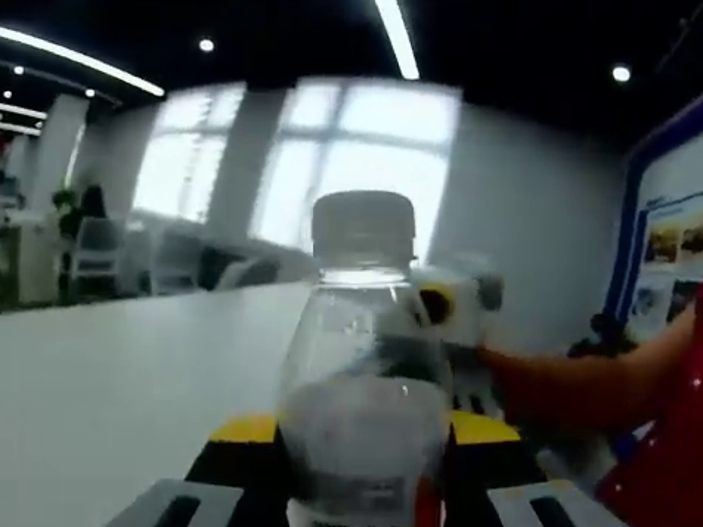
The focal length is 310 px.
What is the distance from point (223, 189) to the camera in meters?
3.215

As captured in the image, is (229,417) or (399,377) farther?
(229,417)

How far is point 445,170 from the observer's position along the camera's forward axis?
8.225 feet

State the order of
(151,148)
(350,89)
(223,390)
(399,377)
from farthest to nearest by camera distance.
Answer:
(151,148)
(350,89)
(223,390)
(399,377)

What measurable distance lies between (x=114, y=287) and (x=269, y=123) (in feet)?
7.483

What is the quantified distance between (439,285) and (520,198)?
254.0 centimetres

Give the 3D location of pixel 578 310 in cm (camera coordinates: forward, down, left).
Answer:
(207.5, 36.3, -187.1)

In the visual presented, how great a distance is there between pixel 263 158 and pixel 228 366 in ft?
9.036

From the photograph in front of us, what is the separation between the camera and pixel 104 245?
6.851 feet

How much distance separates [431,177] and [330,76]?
1.570 m

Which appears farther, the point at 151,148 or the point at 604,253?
the point at 151,148

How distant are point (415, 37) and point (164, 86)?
375.8 cm

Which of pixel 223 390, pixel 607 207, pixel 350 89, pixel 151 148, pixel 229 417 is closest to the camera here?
pixel 229 417

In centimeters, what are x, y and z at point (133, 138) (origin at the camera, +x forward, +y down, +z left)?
(386.8, -207.9, 351.7)

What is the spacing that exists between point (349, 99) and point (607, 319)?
2.887 m

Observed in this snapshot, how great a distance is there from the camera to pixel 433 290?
0.190 m

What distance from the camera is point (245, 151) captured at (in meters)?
3.145

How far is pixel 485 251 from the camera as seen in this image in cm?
238.0

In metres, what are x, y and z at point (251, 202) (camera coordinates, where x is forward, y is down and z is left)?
(3.095, -0.633, 1.031)

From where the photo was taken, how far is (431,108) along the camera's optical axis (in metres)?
2.545

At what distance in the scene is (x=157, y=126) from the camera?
3.684m

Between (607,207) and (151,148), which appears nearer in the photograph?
(607,207)

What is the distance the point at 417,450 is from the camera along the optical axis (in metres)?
0.071
